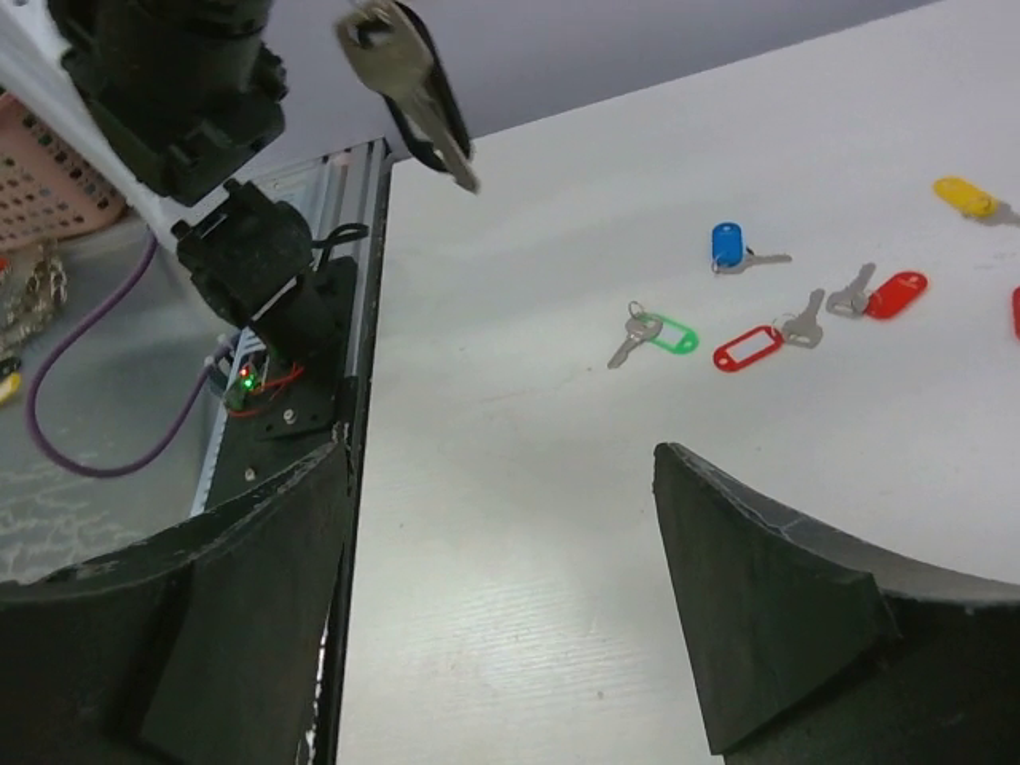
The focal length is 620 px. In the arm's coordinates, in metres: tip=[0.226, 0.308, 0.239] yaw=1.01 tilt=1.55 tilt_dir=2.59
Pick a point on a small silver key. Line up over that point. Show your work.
Small silver key: pixel (643, 327)
Going straight down, the gripper lands at: (616, 674)
Error right in the image ≈ 0.045 m
Error up in the image ≈ 0.234 m
Image right, in the arm's axes = (cos(yaw), sin(yaw)) = (cos(1.01), sin(1.01)) = (0.532, 0.847)
Image up, in the arm's axes = (-sin(yaw), cos(yaw)) = (-0.847, 0.532)
Move = error right * image right + error up * image up = 0.045 * (0.532, 0.847) + 0.234 * (-0.847, 0.532) = (-0.174, 0.163) m
Goal = tip + move = (0.226, 0.308) + (-0.174, 0.163) = (0.052, 0.471) m
Length of the move = sqrt((-0.174)^2 + 0.163^2) = 0.238 m
Lined up to begin with (within 0.02 m)? 0.238 >= 0.02, so no
